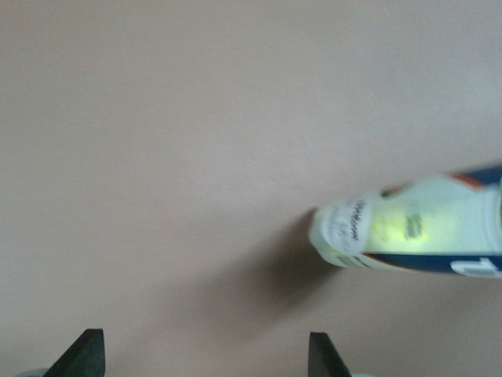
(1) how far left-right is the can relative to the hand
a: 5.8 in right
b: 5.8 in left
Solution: a: 5.8 in right
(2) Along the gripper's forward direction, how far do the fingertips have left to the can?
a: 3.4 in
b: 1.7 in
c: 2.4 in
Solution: c: 2.4 in
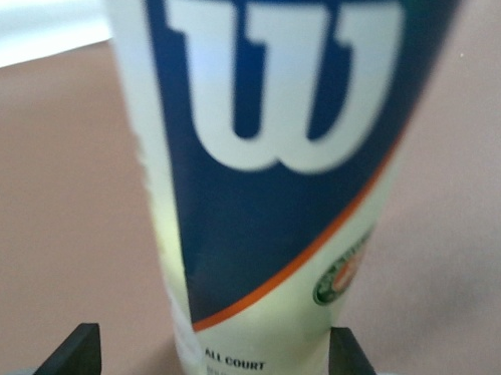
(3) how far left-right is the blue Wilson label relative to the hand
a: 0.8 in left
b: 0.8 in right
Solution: b: 0.8 in right
